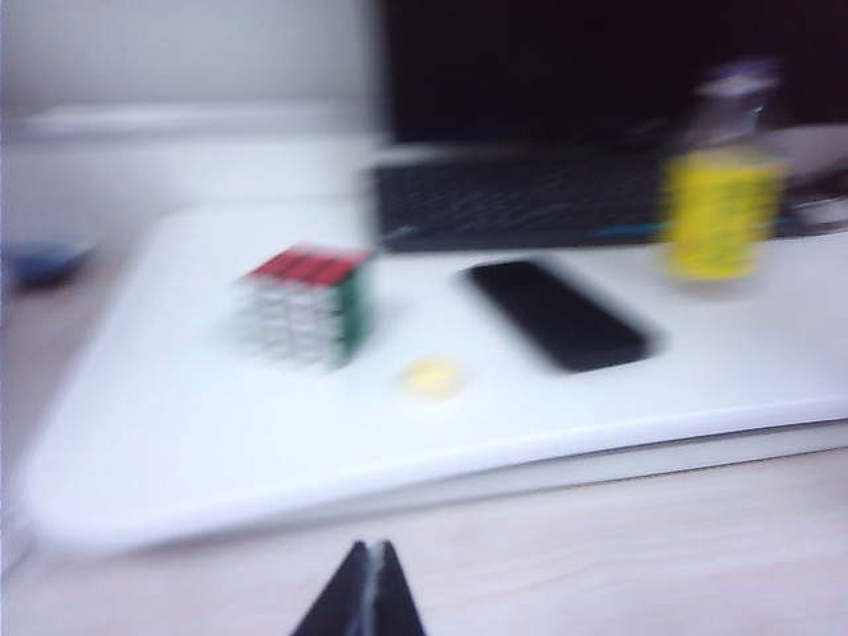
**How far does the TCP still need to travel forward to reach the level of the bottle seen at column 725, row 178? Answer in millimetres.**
Estimated 350mm.

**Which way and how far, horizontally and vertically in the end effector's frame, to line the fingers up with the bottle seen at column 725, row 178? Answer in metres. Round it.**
You'd move 0.21m to the right and 0.04m down.

